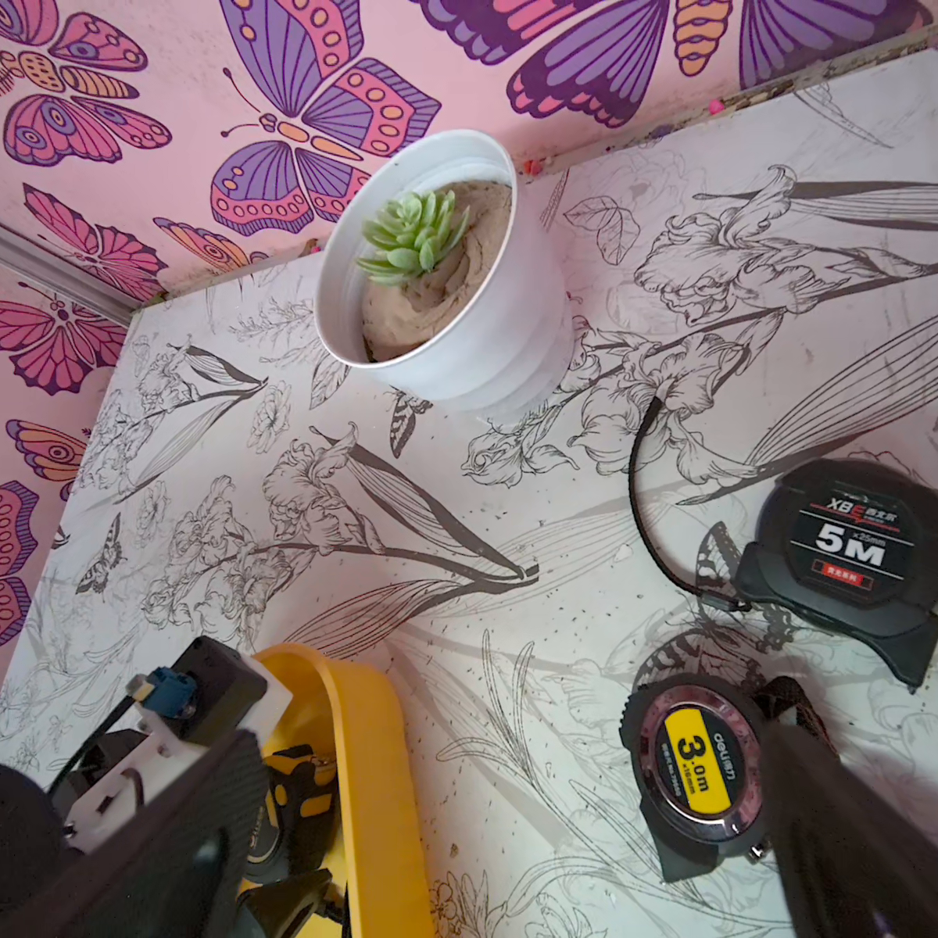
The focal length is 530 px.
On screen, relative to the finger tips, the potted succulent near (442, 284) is higher.
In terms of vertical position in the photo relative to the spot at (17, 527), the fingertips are further down.
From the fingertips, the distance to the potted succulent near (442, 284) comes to 21.9 cm.
